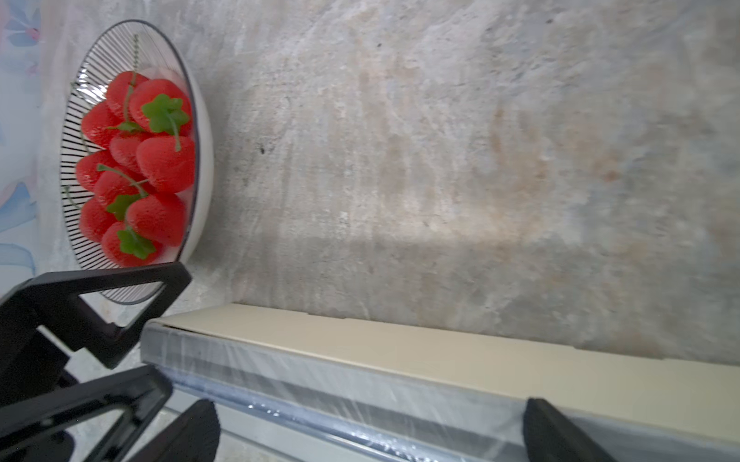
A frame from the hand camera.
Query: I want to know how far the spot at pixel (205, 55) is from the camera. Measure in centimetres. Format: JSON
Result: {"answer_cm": 26.1}
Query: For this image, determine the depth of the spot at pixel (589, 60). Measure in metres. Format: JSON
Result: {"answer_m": 0.139}
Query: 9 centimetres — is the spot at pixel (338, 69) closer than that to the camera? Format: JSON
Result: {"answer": false}
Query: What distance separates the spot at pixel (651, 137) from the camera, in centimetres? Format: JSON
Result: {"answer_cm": 12.9}
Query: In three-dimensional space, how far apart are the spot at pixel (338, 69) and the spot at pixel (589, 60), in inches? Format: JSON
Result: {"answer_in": 5.3}
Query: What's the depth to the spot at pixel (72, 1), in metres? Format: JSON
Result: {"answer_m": 0.373}
